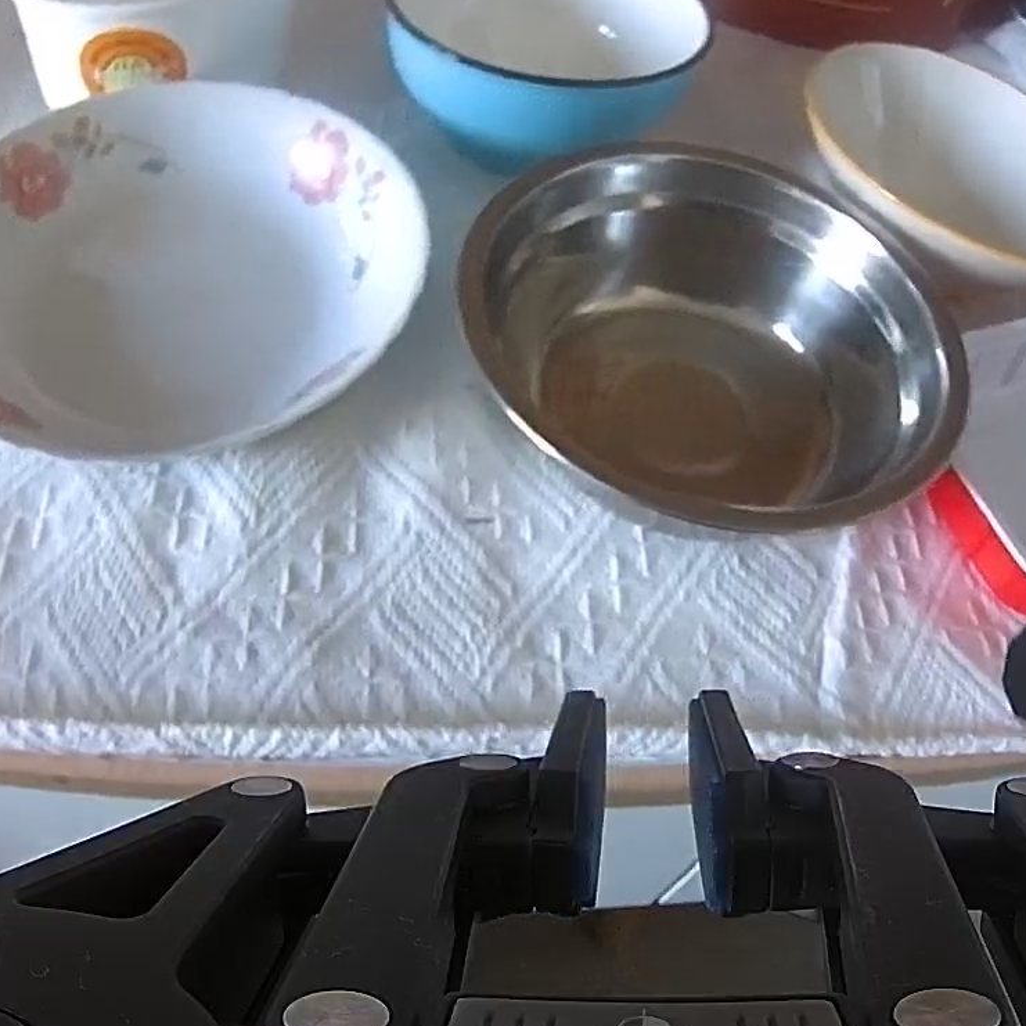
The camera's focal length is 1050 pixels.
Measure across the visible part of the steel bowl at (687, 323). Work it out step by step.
Real span: about 16.8 cm
Edges: (472, 229), (952, 449)
Span in pixels = sqrt((952 - 472)^2 + (449 - 229)^2) = 528 px
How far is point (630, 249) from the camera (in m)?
0.39
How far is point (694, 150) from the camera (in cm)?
37.6
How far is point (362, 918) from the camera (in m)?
0.07
